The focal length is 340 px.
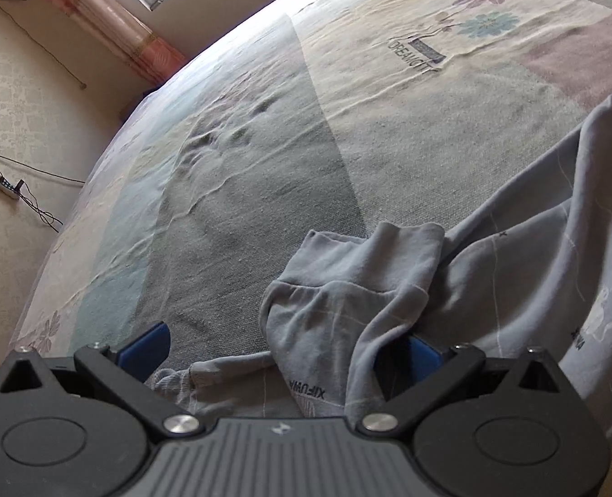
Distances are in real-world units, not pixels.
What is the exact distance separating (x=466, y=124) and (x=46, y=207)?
6.118 feet

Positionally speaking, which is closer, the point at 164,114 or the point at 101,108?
the point at 164,114

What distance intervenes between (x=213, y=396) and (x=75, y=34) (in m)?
2.826

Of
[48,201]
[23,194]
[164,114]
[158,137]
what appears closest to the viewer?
[158,137]

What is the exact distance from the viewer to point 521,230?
133 millimetres

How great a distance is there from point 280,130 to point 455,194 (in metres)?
0.208

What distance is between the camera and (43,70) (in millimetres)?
1545

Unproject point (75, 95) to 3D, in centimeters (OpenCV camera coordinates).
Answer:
(-160.0, -108.3, 178.8)

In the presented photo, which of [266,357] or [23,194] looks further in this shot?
[23,194]

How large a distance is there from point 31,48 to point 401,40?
2.614 m

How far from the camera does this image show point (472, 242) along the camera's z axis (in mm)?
152

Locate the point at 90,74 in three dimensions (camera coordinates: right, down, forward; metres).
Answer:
(-1.590, -1.318, 1.900)

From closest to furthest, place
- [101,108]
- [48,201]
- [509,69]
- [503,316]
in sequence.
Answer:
[503,316] < [509,69] < [48,201] < [101,108]

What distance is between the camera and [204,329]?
0.231 metres

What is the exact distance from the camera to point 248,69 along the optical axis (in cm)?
55.8

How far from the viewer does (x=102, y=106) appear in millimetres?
2018

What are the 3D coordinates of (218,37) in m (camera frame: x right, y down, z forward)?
(-0.610, -1.544, 2.058)

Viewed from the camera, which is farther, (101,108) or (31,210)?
(101,108)

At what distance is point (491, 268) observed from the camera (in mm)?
134

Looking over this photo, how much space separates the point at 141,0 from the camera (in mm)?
1774

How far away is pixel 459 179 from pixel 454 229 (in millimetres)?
43

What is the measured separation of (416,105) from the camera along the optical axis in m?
0.239

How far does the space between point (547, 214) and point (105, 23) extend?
8.872 ft
